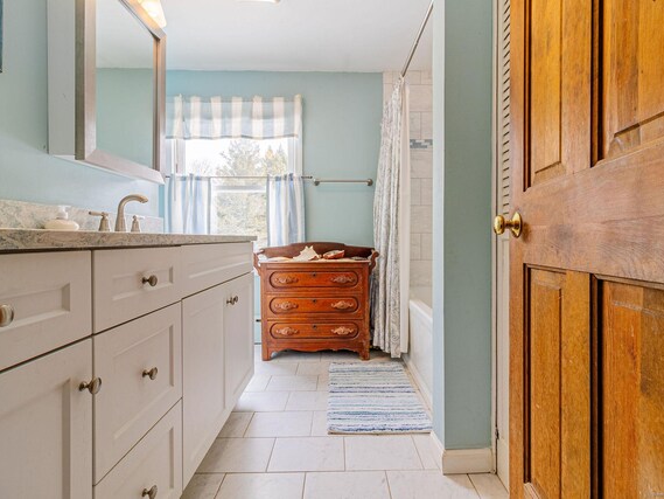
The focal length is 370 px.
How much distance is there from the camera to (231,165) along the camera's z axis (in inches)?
128

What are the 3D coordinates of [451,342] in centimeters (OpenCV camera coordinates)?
(47, 37, 146)

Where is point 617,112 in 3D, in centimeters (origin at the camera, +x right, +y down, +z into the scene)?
(43, -21, 55)

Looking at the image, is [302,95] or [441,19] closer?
[441,19]

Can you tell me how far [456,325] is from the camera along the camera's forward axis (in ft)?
4.78

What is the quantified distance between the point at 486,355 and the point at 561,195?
938 millimetres

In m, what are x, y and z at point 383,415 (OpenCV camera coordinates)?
(0.27, 0.86, 1.92)

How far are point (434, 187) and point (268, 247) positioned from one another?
189cm

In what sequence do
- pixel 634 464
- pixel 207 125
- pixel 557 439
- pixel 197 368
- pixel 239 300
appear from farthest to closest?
1. pixel 207 125
2. pixel 239 300
3. pixel 197 368
4. pixel 557 439
5. pixel 634 464

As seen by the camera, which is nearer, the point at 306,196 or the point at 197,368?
the point at 197,368

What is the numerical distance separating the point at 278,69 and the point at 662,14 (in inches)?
124

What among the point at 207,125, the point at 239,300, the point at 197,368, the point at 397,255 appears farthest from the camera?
the point at 207,125

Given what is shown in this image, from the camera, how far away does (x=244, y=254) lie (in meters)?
2.01

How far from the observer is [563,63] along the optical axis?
70 cm

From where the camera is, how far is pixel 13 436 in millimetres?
564

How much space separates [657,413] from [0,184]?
5.36 feet

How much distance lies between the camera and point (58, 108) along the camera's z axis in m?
1.33

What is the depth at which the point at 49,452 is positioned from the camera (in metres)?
0.64

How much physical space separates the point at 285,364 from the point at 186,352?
5.37 ft

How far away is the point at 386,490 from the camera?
1.36m

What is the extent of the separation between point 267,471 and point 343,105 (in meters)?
2.82

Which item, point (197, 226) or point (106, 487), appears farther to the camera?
point (197, 226)

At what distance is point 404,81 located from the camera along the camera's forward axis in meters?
2.58
